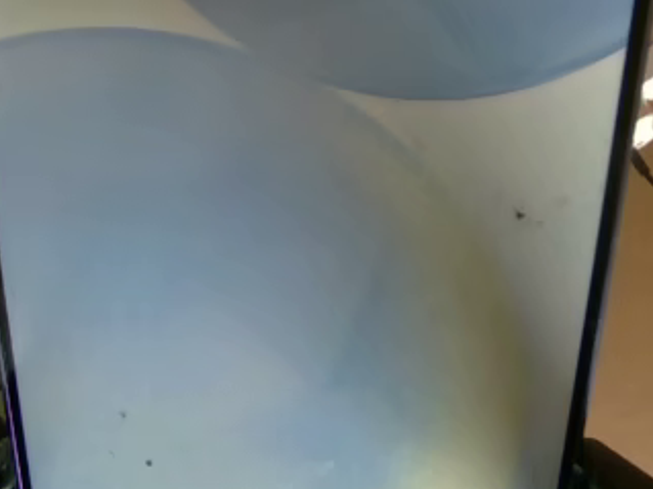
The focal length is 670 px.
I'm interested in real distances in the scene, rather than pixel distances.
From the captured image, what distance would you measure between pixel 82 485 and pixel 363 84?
6.4cm

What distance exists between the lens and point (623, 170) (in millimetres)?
76

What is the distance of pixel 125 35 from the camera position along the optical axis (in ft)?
0.227

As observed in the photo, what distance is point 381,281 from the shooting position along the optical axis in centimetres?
8.0

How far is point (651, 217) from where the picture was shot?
89.2 centimetres

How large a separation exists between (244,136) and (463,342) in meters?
0.036

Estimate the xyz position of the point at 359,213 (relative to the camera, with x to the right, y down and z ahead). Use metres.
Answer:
(0.004, -0.004, 0.077)

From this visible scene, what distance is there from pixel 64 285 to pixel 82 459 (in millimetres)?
25

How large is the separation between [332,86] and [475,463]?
5.2 cm

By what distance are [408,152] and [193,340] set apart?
0.035 metres

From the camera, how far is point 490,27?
0.229ft

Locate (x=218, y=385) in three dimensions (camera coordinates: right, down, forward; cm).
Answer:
(-1.4, 1.8, 8.4)

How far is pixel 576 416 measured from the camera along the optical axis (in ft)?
0.284

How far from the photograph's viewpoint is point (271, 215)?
7.6cm

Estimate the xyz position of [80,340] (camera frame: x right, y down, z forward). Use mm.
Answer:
(-30, 12, 82)

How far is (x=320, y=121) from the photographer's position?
0.073 metres

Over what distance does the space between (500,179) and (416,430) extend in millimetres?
34

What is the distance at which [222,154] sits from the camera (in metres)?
0.074
